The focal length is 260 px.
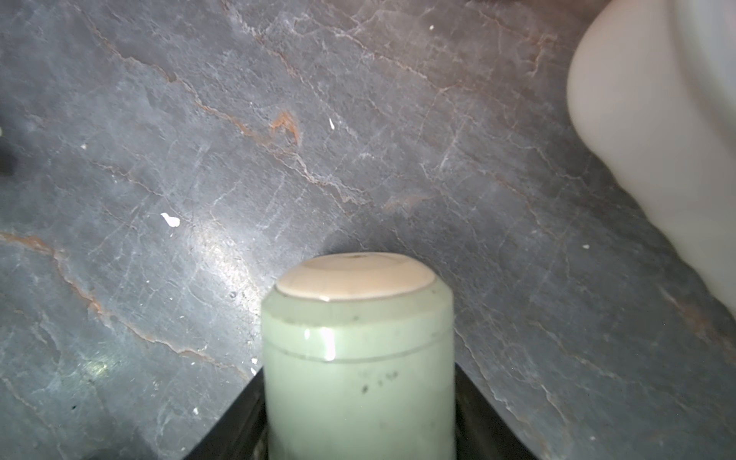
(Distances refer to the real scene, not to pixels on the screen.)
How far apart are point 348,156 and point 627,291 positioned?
0.165 metres

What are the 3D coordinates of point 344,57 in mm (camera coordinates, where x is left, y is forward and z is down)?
(9, 141, -87)

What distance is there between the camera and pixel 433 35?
13.8 cm

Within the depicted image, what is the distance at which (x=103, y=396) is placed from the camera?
0.498 feet

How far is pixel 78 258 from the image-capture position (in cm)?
15.0

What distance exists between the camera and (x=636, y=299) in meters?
0.137

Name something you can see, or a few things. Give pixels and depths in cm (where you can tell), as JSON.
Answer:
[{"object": "grey table", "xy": [199, 159], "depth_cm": 14.6}, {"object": "green sharpener", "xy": [358, 342]}]

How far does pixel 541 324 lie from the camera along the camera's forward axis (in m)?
0.139

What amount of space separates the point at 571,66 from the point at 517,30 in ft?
0.111

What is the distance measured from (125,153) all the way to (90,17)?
75 mm

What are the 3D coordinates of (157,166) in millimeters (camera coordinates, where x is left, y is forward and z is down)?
(116, 147, -33)

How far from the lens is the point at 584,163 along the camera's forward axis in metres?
0.136

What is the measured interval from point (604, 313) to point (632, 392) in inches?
1.67

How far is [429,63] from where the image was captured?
139 millimetres

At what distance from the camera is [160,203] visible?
14.7cm
